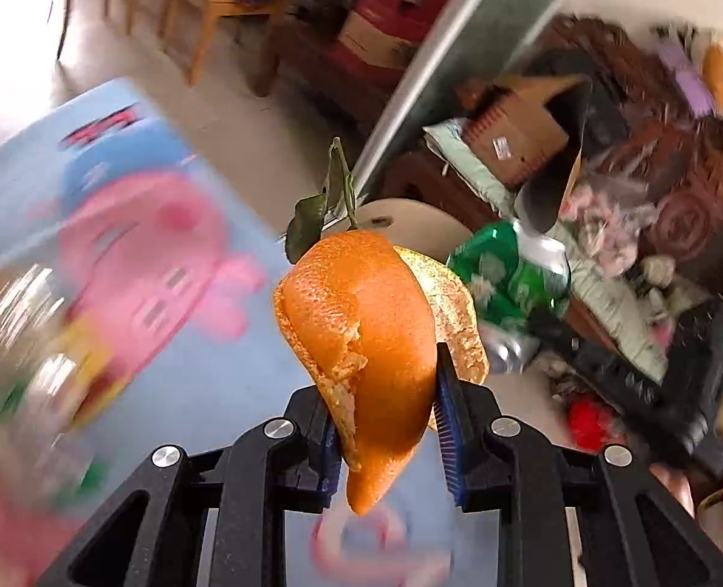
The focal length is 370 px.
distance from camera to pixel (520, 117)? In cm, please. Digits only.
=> 87.5
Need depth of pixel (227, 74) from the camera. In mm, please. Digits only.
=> 1474
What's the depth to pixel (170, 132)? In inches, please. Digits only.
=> 11.8
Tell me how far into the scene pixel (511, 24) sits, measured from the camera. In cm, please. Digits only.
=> 91.7
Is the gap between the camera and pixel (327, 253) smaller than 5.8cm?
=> nope
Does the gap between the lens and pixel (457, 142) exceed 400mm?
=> yep
